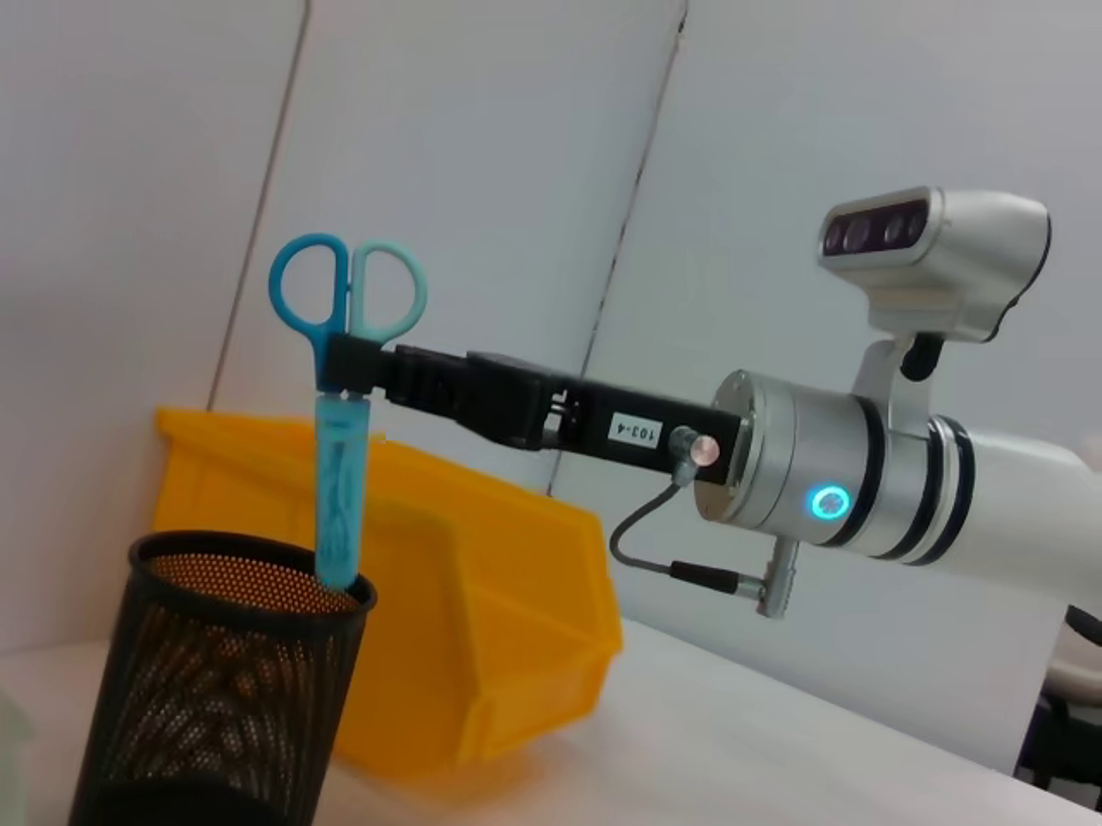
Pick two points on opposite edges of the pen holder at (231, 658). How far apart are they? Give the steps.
Actual span ≈ 7.6 cm
Edge pixels: (105, 668), (337, 720)
Span in pixels = √((337 − 105)² + (720 − 668)²) = 238 px
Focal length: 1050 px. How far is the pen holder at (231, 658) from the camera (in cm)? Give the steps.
Distance = focal length × actual span ÷ span in pixels = 1050 × 7.6 ÷ 238 = 33.5 cm
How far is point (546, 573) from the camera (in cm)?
55.6
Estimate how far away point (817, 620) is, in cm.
80.6
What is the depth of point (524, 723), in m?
0.470
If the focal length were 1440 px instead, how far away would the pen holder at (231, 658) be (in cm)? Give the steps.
Distance = focal length × actual span ÷ span in pixels = 1440 × 7.6 ÷ 238 = 46.0 cm
